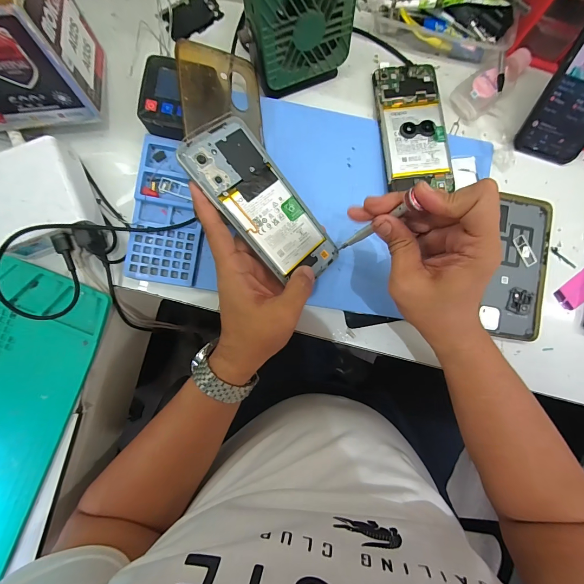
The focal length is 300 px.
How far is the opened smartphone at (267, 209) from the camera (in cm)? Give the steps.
Edges: (203, 129), (317, 277)
Real size parallel to the image plane ≈ 17.9 cm
Size in pixels = √((317 − 203)² + (277 − 129)²) = 187 px
Distance from the camera = focal length × real size / size in pixels = 300 × 17.9 / 187 = 28.7 cm
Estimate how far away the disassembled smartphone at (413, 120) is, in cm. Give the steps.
Edges: (413, 64), (433, 188)
Real size parallel to the image plane ≈ 14.1 cm
Size in pixels = √((433 − 413)² + (188 − 64)²) = 126 px
Distance from the camera = focal length × real size / size in pixels = 300 × 14.1 / 126 = 33.6 cm
